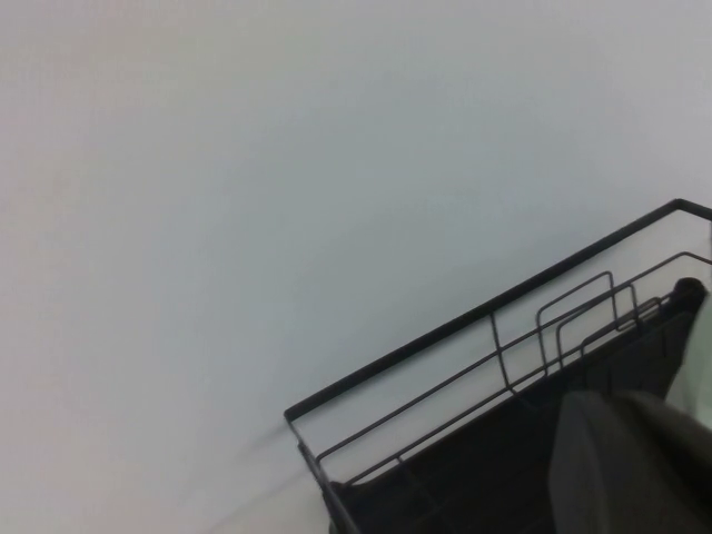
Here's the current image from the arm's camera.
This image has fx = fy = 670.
Operator: Depth of point [615, 505] from the viewer in cm? No need to be exact. Spell it out.
Robot: Eight centimetres
Operator: Estimate the distance between the camera and point [494, 280]. (Unit: cm) No need to be exact. Spell it out.
Robot: Fifty centimetres
Operator: Estimate the camera's range to point [574, 424]. (Unit: cm) No need to be exact. Spell it out.
Robot: Ten centimetres
Operator: So how far is point [574, 424] from point [653, 426] in cm? No need to be exact. Spell it out.
Robot: One centimetre
Operator: Less than 30 centimetres from the camera: is that where point [470, 307] is? Reply YES or NO.
Robot: NO
Operator: Does the camera see point [653, 426] at a greater distance than point [700, 514]? Reply YES or NO.
Robot: YES
Operator: Point [494, 280] to point [566, 442], how far in cm? No need to be exact. Spell it out.
Robot: Forty centimetres
Operator: Give the 3D distance separating point [615, 505] and point [470, 307]. (Unit: cm) No need to be exact. Spell it out.
Robot: Forty-two centimetres
